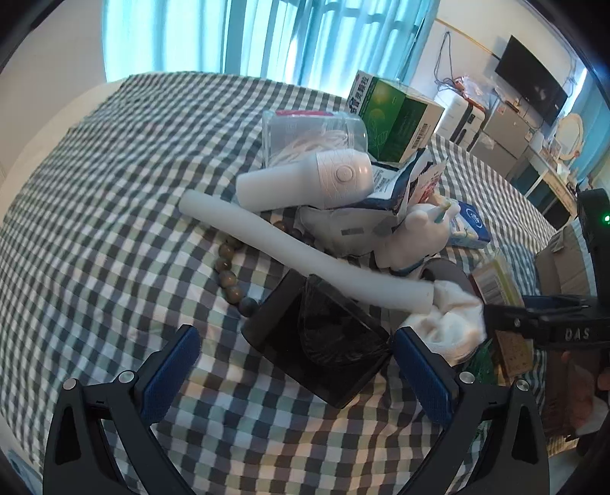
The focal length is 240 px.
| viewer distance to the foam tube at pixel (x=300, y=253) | 13.8 cm |
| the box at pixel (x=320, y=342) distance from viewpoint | 10.3 cm |
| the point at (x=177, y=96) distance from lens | 24.2 cm |
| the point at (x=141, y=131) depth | 20.5 cm |
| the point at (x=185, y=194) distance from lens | 15.9 cm |
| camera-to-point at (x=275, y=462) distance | 9.2 cm |
